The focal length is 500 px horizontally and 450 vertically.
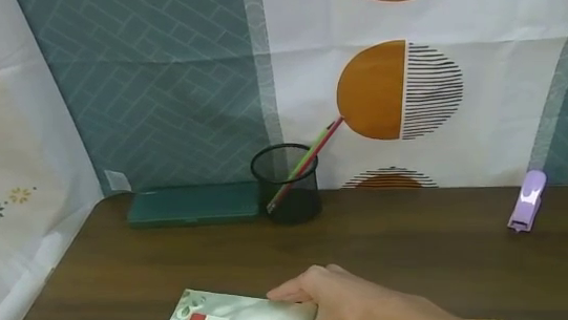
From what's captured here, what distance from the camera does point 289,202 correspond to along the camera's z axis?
2.304 feet

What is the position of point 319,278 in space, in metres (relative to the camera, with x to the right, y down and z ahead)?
(0.036, 0.132, 0.485)

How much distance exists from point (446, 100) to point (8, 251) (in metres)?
0.609

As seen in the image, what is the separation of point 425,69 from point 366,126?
4.10 inches

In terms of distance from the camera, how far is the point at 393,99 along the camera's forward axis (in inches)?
24.88

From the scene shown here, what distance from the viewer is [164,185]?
0.782 m

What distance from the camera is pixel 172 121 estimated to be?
69.0 cm

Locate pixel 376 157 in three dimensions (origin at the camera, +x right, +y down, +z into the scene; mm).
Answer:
(129, -3, 694)

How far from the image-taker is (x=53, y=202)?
0.718 m

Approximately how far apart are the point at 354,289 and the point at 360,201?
27.4cm

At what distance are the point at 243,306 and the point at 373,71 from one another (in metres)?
0.349

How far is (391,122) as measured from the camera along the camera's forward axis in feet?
2.132

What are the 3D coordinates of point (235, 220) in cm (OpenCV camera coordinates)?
(-6.9, 9.7, 70.3)

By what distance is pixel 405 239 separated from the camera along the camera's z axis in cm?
64.3

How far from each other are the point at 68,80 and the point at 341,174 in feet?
1.269

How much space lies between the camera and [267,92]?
0.644 m

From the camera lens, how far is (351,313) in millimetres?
438
